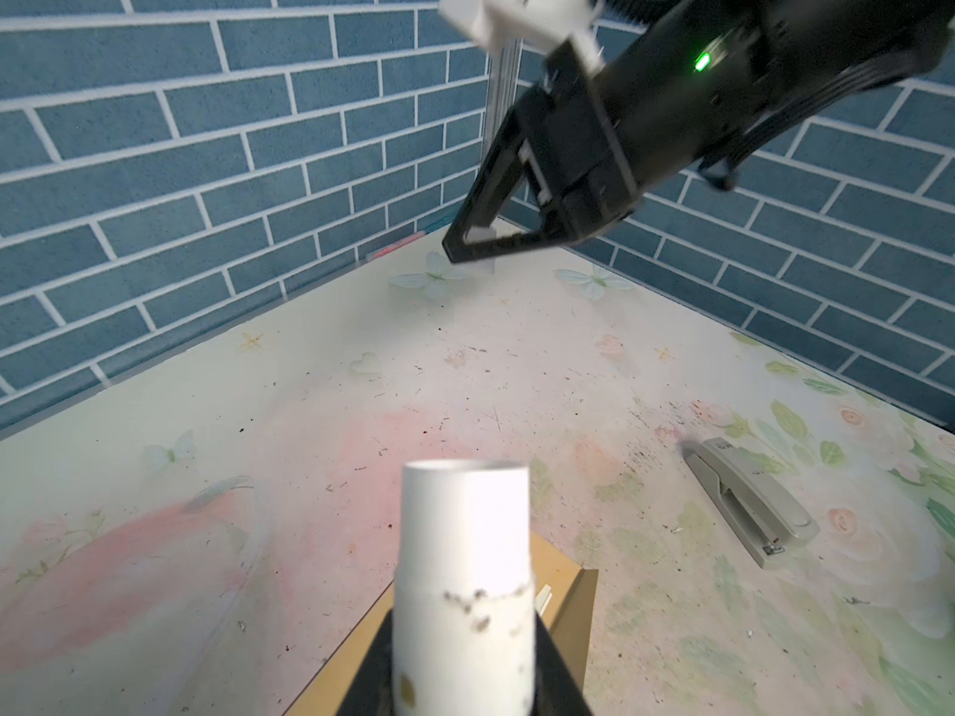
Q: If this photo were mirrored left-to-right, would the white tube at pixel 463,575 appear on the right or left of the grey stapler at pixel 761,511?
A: right
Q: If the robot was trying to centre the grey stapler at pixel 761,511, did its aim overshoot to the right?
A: no
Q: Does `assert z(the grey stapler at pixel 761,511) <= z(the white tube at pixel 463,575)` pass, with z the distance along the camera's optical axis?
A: no
